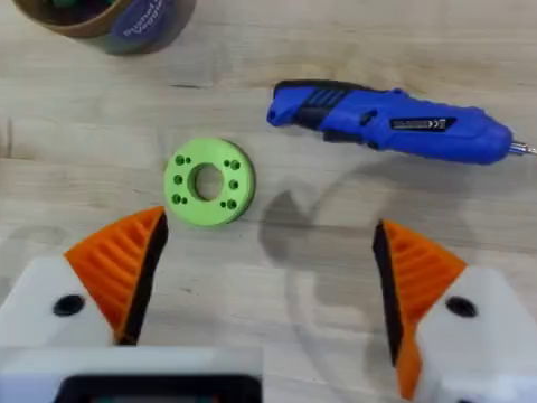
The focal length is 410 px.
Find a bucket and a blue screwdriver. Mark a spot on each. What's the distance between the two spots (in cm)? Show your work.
Bucket: at (120, 26), depth ≈ 36.3 cm
Blue screwdriver: at (380, 119), depth ≈ 34.5 cm
Gap across the image ≈ 24.1 cm
Depth gap = 36.3 − 34.5 = 1.8 cm
Total distance = √(gap across the image² + depth gap²) = √(24.1² + 1.8²) = 24.2 cm
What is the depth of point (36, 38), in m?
0.47
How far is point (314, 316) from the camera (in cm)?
39.8
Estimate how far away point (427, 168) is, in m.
0.38
